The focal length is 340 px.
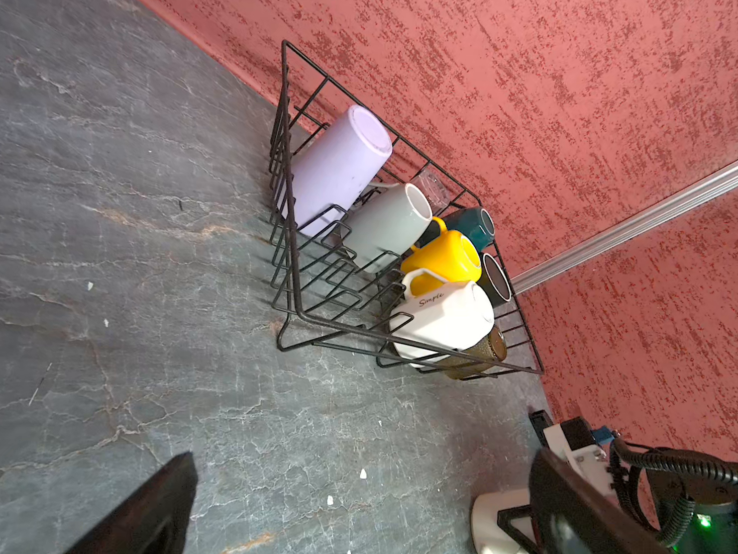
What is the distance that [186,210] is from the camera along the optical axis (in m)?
0.336

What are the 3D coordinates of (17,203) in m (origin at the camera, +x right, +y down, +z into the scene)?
(-0.254, -0.050, 0.239)

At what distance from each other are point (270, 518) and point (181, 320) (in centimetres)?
16.7

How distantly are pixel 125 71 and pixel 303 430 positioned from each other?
1.300 feet

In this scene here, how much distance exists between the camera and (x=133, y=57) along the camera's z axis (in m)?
0.372

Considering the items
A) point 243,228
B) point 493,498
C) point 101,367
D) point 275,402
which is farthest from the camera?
point 493,498

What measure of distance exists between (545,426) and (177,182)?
0.733m

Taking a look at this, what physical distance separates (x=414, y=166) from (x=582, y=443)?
1.632ft

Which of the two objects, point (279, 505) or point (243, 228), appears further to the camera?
point (243, 228)

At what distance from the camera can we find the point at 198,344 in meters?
0.287

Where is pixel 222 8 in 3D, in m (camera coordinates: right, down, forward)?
(-0.199, -0.339, 0.454)

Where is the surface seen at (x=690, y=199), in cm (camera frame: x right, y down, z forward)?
(71.9, -16.1, 77.3)

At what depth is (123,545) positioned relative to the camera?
0.066m

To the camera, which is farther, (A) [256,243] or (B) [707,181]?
(B) [707,181]

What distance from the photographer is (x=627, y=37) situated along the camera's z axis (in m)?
0.513

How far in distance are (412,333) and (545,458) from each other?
325mm

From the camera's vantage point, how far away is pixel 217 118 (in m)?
0.425

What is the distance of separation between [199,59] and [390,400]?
0.487 m

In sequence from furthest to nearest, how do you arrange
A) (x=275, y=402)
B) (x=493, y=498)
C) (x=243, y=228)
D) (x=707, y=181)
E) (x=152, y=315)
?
(x=707, y=181) → (x=493, y=498) → (x=243, y=228) → (x=275, y=402) → (x=152, y=315)

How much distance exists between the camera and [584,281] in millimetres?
894

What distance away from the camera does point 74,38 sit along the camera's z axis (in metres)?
0.329

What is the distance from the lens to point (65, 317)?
9.06 inches

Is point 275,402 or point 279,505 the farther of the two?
point 275,402
